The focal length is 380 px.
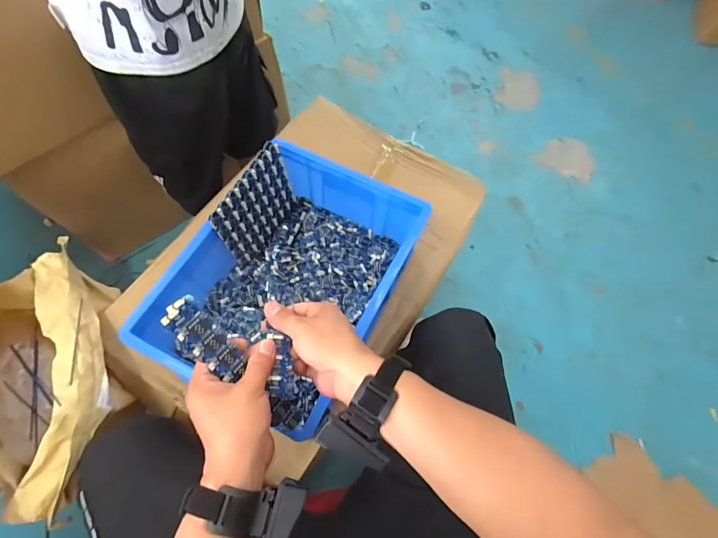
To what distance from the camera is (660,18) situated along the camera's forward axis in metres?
1.555

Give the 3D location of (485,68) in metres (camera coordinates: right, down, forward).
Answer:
(0.489, -0.774, 1.484)

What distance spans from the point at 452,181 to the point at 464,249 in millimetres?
464

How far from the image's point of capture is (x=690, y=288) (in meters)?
1.138

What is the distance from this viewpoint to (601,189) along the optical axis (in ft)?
4.305

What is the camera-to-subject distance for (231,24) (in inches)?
24.91

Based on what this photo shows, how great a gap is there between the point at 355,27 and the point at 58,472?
164.7 cm

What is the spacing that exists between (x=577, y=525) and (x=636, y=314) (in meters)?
1.107

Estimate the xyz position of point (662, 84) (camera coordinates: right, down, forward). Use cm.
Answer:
(125.5, -76.3, 159.5)

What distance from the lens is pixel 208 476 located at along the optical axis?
338mm

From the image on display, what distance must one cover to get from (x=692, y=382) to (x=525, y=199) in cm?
69.3

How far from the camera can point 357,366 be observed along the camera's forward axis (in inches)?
14.20

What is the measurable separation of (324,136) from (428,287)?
405 millimetres

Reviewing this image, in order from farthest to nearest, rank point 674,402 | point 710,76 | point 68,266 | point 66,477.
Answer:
point 710,76
point 674,402
point 68,266
point 66,477

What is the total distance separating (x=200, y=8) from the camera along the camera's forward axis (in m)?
0.561

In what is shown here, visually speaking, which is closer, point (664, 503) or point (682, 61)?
point (664, 503)

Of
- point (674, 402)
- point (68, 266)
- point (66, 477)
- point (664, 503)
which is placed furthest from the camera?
point (674, 402)

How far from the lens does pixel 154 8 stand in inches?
20.59

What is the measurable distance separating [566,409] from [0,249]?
1653 millimetres

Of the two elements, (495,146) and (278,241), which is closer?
(278,241)

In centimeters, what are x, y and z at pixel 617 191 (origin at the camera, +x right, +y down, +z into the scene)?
(87.9, -26.3, 130.3)

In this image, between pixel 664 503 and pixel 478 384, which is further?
pixel 664 503

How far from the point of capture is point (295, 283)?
0.675m
